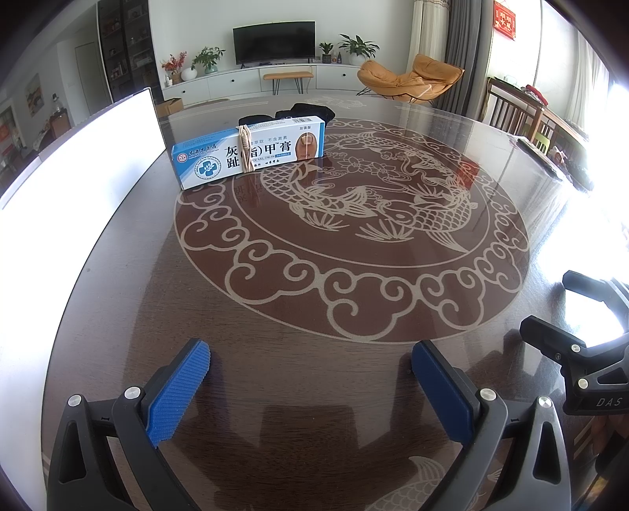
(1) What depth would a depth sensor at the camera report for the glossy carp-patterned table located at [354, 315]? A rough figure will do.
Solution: 0.13 meters
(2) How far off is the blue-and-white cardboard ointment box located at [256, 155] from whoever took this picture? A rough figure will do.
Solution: 0.21 meters
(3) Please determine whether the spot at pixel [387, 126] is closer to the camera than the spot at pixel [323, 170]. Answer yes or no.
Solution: no
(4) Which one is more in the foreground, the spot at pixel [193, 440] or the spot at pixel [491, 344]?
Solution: the spot at pixel [193, 440]
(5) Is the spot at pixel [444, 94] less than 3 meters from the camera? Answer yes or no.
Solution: yes
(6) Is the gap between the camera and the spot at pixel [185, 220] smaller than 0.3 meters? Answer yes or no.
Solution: yes
